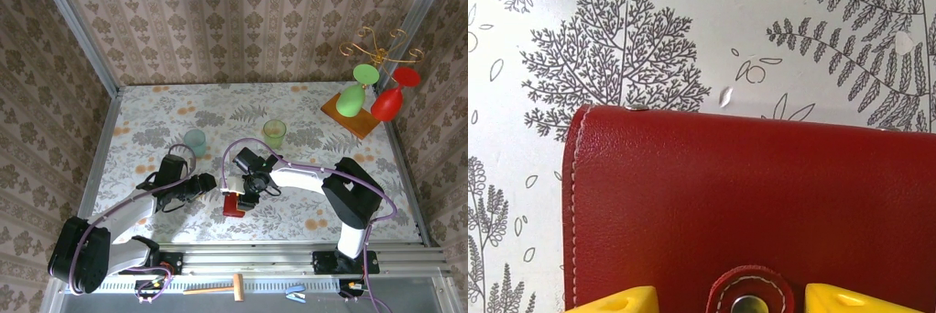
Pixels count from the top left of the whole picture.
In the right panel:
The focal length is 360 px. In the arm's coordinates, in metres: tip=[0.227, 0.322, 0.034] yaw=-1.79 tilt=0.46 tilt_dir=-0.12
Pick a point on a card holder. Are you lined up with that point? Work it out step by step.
Card holder: pixel (761, 204)
Spot straight below the gripper: (732, 302)
Gap right in the image ≈ 0.007 m
Gap up in the image ≈ 0.026 m
Image right, in the arm's axes = (cos(yaw), sin(yaw)) = (cos(-1.79), sin(-1.79)) = (-0.217, -0.976)
Image up, in the arm's axes = (-sin(yaw), cos(yaw)) = (0.976, -0.217)
Move = gap right · image right + gap up · image up = 0.007 · (-0.217, -0.976) + 0.026 · (0.976, -0.217) = (0.024, -0.012) m
New position = tip + move = (0.227, 0.322) + (0.024, -0.012) = (0.251, 0.310) m
Distance to move = √(0.024² + (-0.012)²) = 0.027 m
Lined up (within 0.02 m)? 0.027 ≥ 0.02, so no
